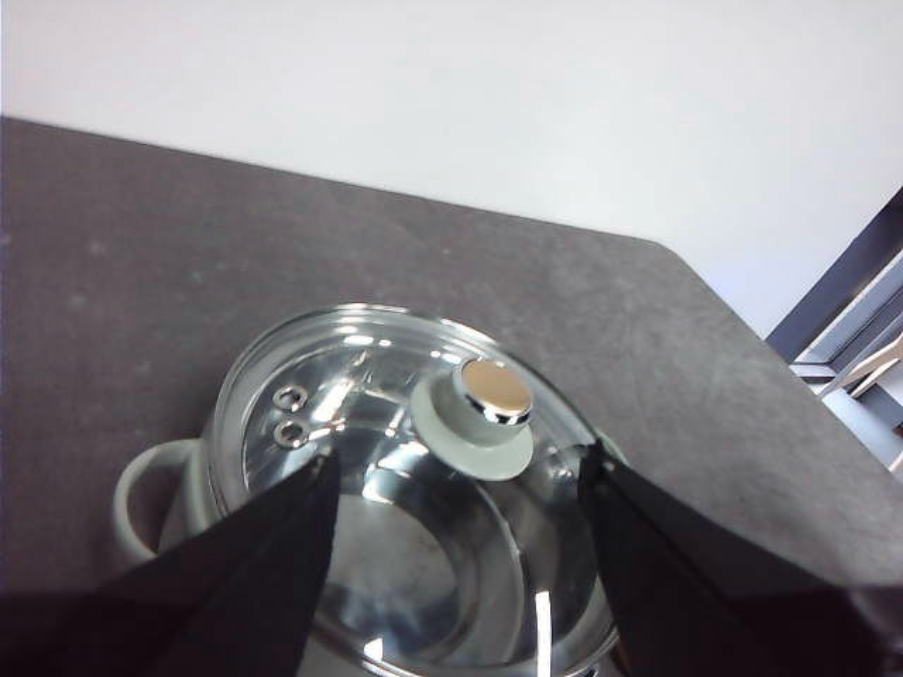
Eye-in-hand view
Question: Looking at this photo, what's the depth of the lid @ [408, 480] in cm? Roughly is fine.
Answer: 45

Question: For the next grasp on the lid @ [408, 480], shift left or shift right?
Answer: left

